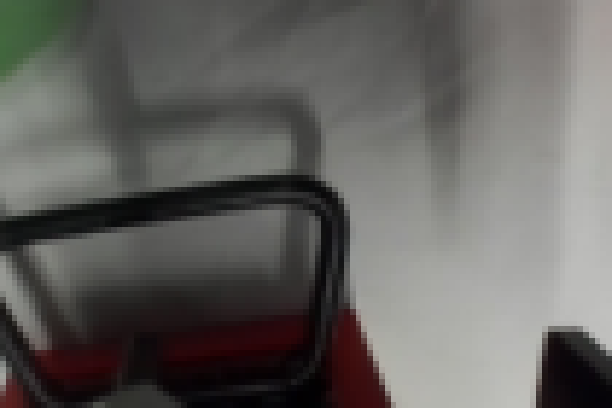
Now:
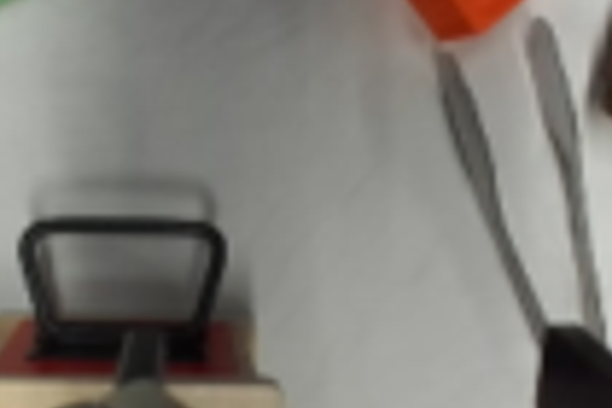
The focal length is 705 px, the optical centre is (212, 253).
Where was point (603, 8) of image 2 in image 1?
out of view
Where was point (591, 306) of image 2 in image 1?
out of view
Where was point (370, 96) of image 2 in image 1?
out of view
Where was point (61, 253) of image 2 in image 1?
out of view
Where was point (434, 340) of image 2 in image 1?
out of view
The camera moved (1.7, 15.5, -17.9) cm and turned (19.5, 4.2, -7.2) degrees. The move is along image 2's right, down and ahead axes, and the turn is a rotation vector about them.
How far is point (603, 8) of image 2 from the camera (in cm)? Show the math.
In image 1: out of view, so can't triangulate
Depth by eye ≈ 39.5 cm
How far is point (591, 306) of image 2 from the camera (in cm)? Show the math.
In image 1: out of view, so can't triangulate
Depth by eye ≈ 42.7 cm
